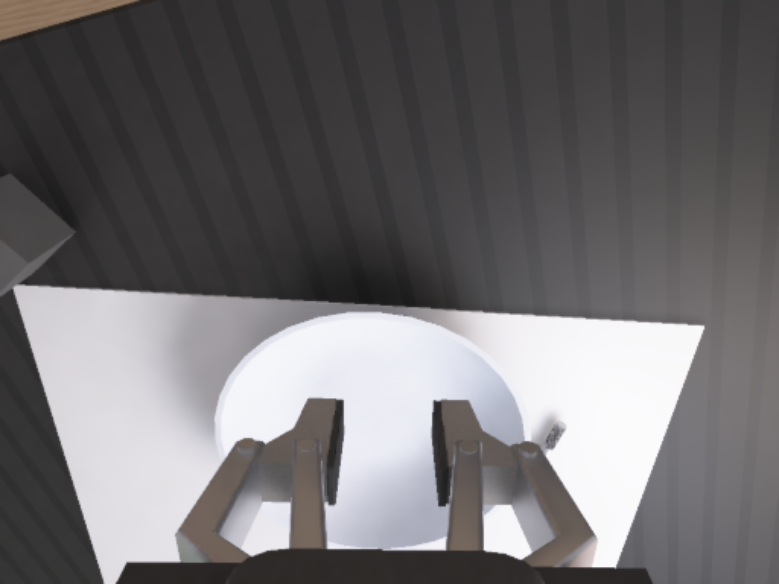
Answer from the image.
**From the wrist cam's point of view, where is the bolt near (554,438) relative to the gripper's aim, horizontally and vertically? Answer in a sentence.**
The planar move that aligns the end effector with the bolt near (554,438) is 8.7 cm right and 9.0 cm down.

**In the direction the gripper is pointing, how far off is the bowl near (378,415)? Answer in a sentence.**
For the fingertips to be even with the bowl near (378,415), the arm must advance 10.6 cm.

**how much to nudge the hand left or right for pixel (160,163)
Answer in a sentence.**
With respect to the gripper tips, the lateral displacement of pixel (160,163) is 9.9 cm left.

**What move do the gripper fingers need, in their own frame, to reach pixel (26,434)? Answer in a sentence.**
The fingertips will meet pixel (26,434) after a gripper-frame move of 20.8 cm left, 10.4 cm down and 12.0 cm forward.

**Find the left/right offset of the bowl near (378,415) relative to the tips of the gripper. Answer in a sentence.**
Relative to the jaws, the side-to-side position of the bowl near (378,415) is 0.6 cm left.

**Compute the distance along the gripper's forward axis from the finger tips to the bolt near (554,438). Answer in a sentence.**
For the fingertips to be even with the bolt near (554,438), the arm must advance 10.1 cm.

**Specify the displacement of the fingertips to pixel (397,239), resolved along the gripper's left-right, up-down and forward-back axes. Answer in a sentence.**
In gripper coordinates, the offset from the fingertips to pixel (397,239) is 0.4 cm right, 1.9 cm up and 10.5 cm forward.

**Along the direction of approach, how far does pixel (160,163) lie ahead of the tips? Answer in a sentence.**
Along the tool axis, pixel (160,163) sits beyond the tool tip by 10.7 cm.

